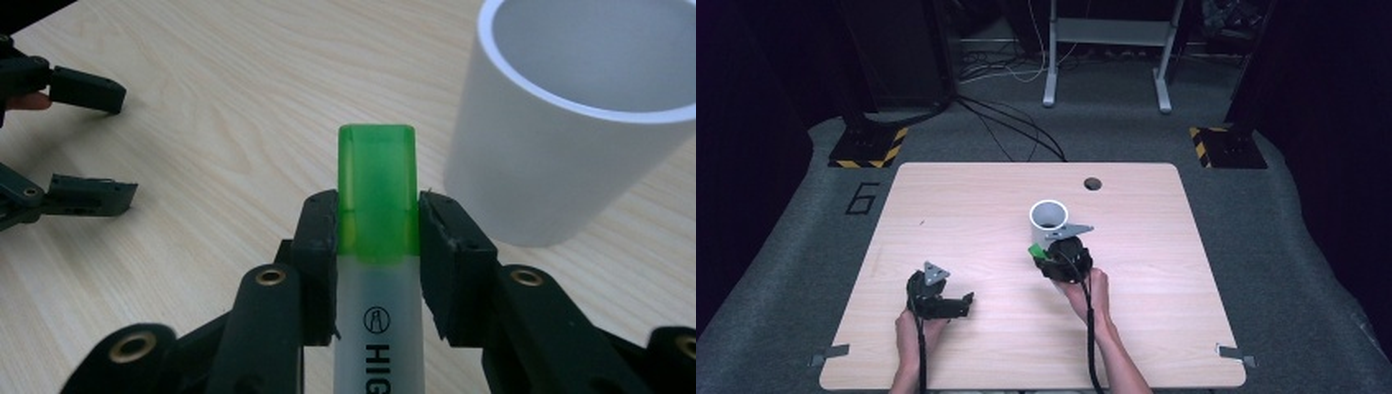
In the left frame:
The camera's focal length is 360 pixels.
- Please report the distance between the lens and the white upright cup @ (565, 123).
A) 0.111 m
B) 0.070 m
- A) 0.111 m
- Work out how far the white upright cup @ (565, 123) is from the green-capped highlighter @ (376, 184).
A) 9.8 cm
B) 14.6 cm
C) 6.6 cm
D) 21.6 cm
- C) 6.6 cm
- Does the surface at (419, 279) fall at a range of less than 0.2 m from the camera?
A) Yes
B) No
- A) Yes
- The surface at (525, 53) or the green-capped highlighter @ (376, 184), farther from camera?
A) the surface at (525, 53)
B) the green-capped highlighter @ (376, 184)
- A) the surface at (525, 53)
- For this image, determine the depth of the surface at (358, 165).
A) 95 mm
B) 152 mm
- A) 95 mm
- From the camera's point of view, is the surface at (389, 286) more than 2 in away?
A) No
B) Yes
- B) Yes
